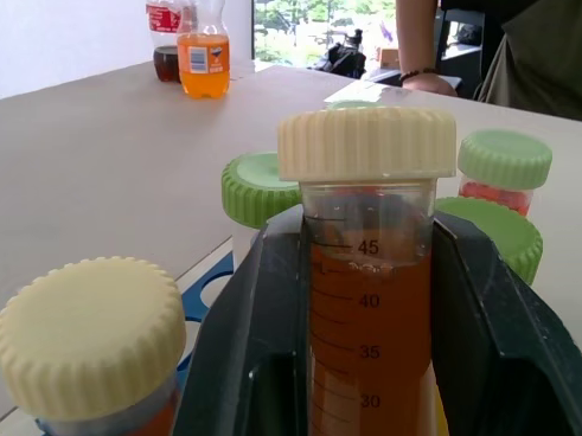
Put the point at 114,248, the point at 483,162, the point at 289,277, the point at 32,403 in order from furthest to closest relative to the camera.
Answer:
the point at 114,248 → the point at 483,162 → the point at 32,403 → the point at 289,277

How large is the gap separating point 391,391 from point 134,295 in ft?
0.194

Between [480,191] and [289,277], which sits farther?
[480,191]

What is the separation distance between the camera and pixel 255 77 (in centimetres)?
74.9

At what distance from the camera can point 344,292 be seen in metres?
0.084

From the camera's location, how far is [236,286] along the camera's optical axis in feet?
0.233

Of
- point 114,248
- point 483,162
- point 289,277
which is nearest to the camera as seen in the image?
point 289,277

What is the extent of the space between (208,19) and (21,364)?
1.867 feet

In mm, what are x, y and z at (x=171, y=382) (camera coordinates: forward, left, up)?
(110, 27, -38)

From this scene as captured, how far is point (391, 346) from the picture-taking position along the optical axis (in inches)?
3.34

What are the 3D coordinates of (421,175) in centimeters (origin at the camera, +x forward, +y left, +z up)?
(7.6, -2.2, 0.7)

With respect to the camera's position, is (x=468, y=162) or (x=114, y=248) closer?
(x=468, y=162)

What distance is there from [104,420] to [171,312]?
26 millimetres

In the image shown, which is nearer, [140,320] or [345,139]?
[345,139]

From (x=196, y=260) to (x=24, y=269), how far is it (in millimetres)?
106

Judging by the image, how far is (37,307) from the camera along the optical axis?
0.335 feet

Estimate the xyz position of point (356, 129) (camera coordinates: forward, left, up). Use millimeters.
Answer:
(74, -10, 14)

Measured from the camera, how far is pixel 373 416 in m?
0.090

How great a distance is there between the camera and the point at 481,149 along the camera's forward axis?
0.616 feet

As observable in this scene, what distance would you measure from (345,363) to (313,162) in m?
0.038

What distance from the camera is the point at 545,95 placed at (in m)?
0.745

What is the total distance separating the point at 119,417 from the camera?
0.341 feet
